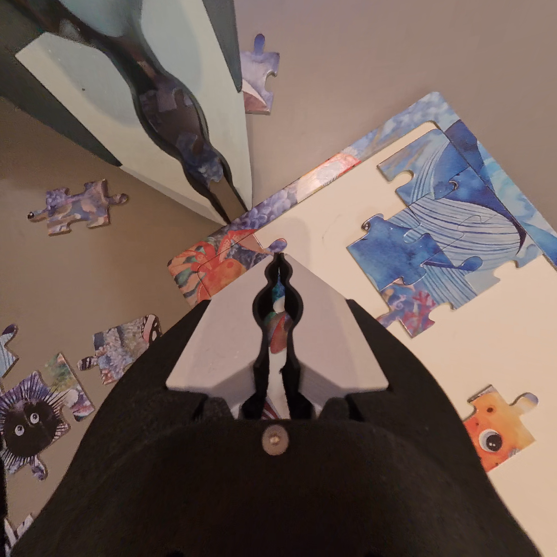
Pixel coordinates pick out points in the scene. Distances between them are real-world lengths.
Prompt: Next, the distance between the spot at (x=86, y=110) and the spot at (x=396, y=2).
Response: The Euclidean distance from the spot at (x=86, y=110) to the spot at (x=396, y=2) measures 8.6 inches.

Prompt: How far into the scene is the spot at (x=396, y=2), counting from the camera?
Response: In camera coordinates, the spot at (x=396, y=2) has a depth of 6.6 inches.

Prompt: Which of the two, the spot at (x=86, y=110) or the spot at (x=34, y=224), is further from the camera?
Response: Between the spot at (x=86, y=110) and the spot at (x=34, y=224), the more distant from the lens is the spot at (x=34, y=224).

